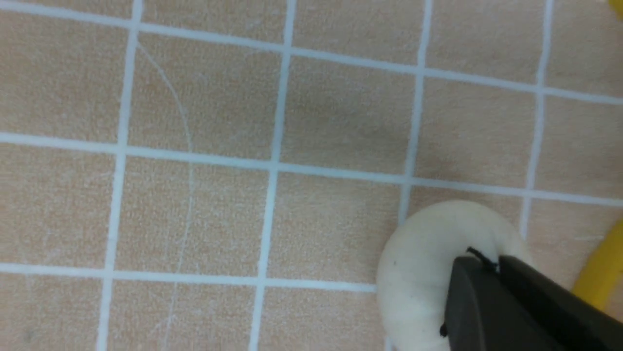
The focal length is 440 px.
[request] Measure how far the spot at pixel column 610, row 144 and the spot at pixel column 574, row 138 are from each other. In cm, please. Leave out the unit.
[reply] 1.7
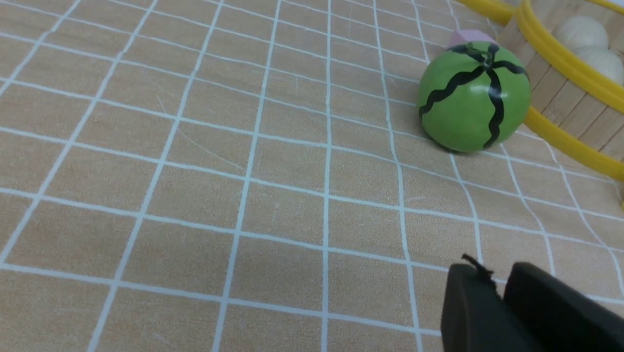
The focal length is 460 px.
[request] Measure how far the spot at pixel column 371, row 272 and the spot at pixel column 278, row 138 are from each other. In cm, please. Leave out the unit.
[reply] 10.7
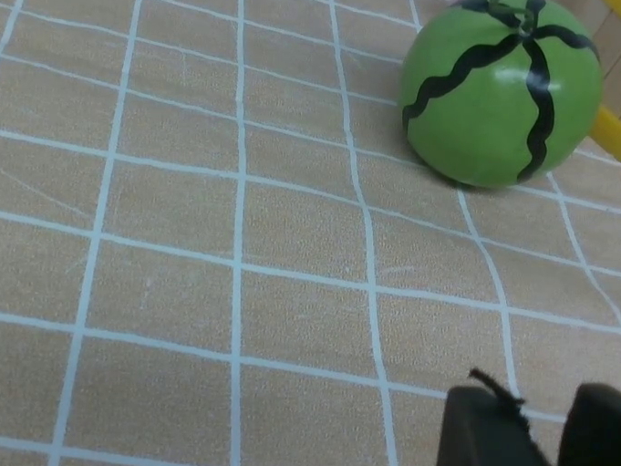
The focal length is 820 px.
[request] Measure how far the spot at pixel column 103, row 164 and the spot at pixel column 175, row 260 are from each other. In cm, please. Leave out the unit.
[reply] 4.8
